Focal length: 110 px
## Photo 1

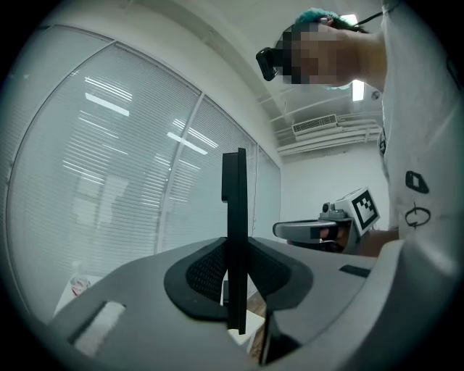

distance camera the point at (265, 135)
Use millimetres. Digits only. 1889
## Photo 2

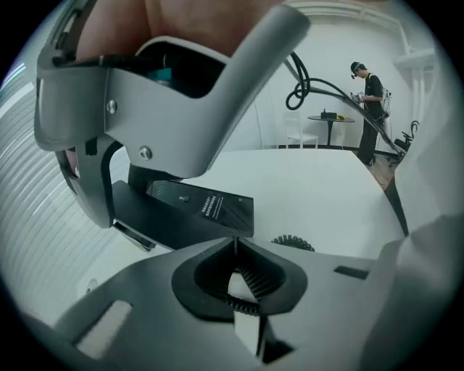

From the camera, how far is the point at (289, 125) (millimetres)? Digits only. 1526
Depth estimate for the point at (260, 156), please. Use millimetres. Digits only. 429
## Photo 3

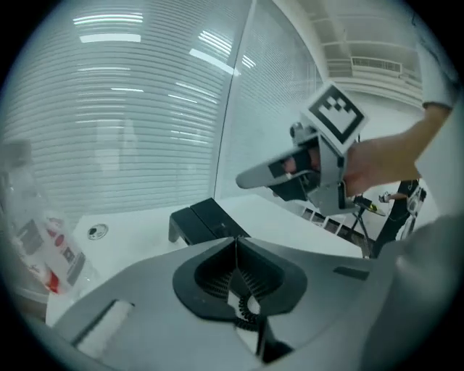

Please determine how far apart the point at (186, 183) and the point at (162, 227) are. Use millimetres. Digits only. 210
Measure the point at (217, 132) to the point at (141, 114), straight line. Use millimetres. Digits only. 293
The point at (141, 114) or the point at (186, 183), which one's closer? point at (141, 114)
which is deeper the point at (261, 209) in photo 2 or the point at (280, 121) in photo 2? point at (280, 121) in photo 2
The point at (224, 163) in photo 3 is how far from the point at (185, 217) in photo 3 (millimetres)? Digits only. 311
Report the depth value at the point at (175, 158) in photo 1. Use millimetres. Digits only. 697
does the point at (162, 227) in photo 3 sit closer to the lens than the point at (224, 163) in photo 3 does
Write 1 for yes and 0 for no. 1
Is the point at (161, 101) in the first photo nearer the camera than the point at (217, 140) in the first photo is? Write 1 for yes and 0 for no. 1
